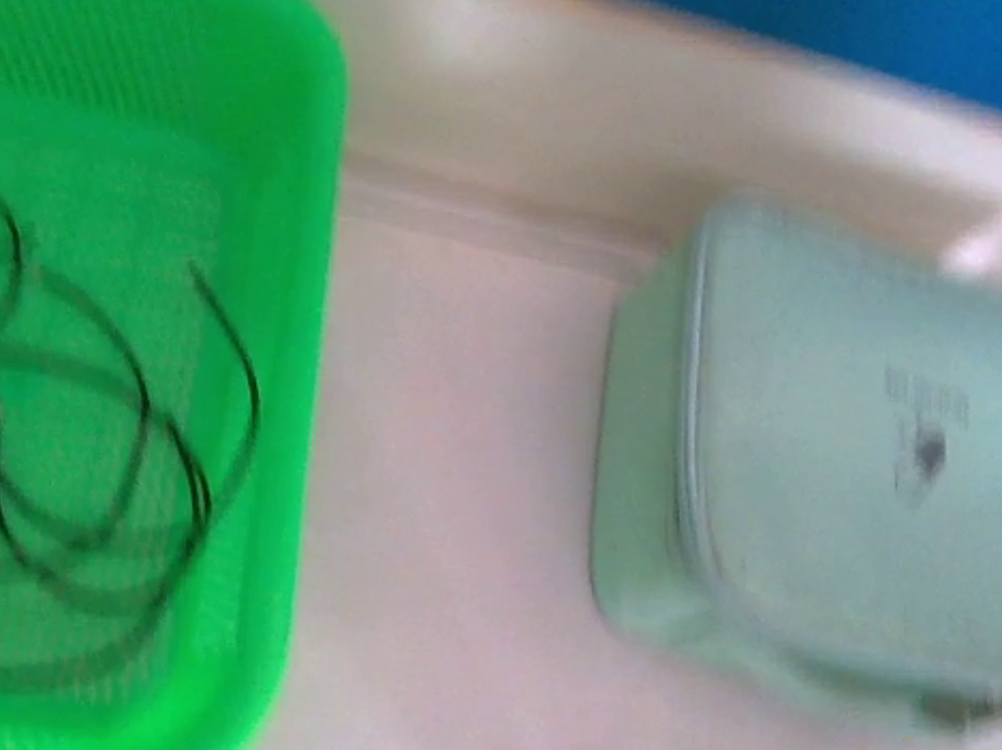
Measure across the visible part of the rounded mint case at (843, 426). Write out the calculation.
Real size ≈ 24.3 cm
Endpoints: (824, 714), (856, 237)
Size in the image = √((856 − 824)² + (714 − 237)²) = 478 px
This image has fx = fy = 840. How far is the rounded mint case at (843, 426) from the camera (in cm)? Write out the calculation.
Depth = focal length × real size / size in the image = 840 × 24.3 / 478 = 42.7 cm
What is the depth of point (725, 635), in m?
0.37
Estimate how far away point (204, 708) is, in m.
0.30
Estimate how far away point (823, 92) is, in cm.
42.4
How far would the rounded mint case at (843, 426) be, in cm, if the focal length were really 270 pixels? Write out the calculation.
Depth = focal length × real size / size in the image = 270 × 24.3 / 478 = 13.7 cm
